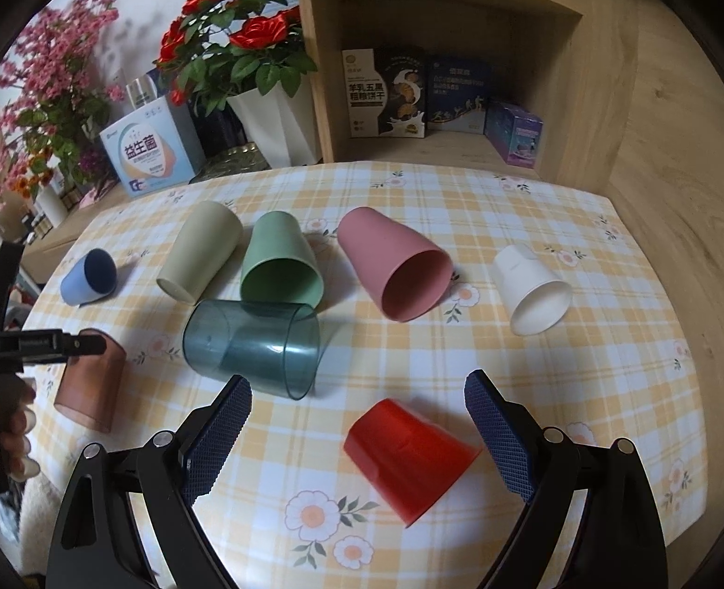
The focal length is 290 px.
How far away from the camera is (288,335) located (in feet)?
0.566

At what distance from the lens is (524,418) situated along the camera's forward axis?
0.076m

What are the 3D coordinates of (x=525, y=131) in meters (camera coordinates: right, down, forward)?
(0.326, -0.326, 0.438)

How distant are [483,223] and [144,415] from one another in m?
0.438

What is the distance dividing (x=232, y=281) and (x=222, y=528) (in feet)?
0.809

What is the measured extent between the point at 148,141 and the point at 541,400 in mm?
851

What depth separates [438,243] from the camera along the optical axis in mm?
315

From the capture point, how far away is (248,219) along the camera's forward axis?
1.233 ft

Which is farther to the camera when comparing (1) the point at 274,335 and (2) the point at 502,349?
(2) the point at 502,349

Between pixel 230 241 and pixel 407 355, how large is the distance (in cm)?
22.3

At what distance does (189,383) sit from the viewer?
0.220 metres

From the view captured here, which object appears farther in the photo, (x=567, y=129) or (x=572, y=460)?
(x=567, y=129)

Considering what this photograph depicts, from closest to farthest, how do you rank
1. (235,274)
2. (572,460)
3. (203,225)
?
(572,460) → (203,225) → (235,274)

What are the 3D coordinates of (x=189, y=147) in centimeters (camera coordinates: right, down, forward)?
(-40.5, -35.4, 52.9)

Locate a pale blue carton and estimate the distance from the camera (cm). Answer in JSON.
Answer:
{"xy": [145, 148], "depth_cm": 48.9}

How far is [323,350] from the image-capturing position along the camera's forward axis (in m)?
0.238

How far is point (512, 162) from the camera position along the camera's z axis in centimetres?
49.7

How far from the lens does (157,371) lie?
0.228 metres

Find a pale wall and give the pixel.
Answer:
[132, 33]
